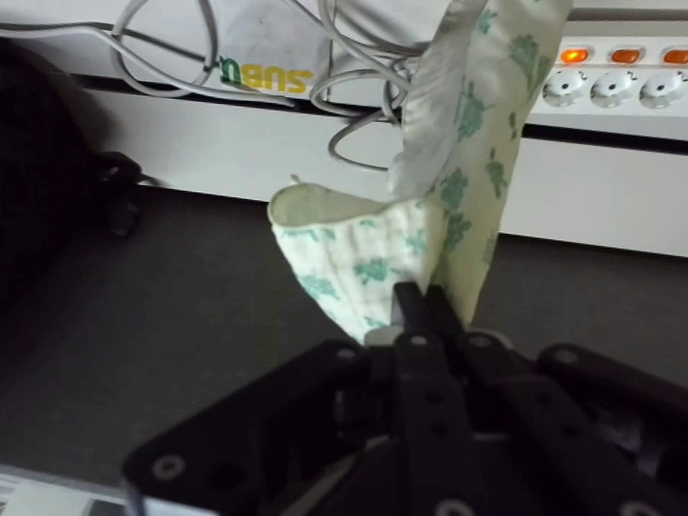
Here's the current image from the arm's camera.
Find the distance between the point at (45, 183) and the camera. Use millimeters. Answer in a sentence.
It's roughly 639 mm from the lens.
Depth estimate for the point at (636, 192), please. Use millimeters. Tell me briefly.
Roughly 627 mm from the viewpoint.
Which is farther away in this picture, the point at (87, 186) or the point at (384, 362)? Answer in a sentence.
The farther one is the point at (87, 186).
Say which is nearer to the lens: the point at (508, 145) or the point at (61, 26). Tell me briefly.
The point at (508, 145).
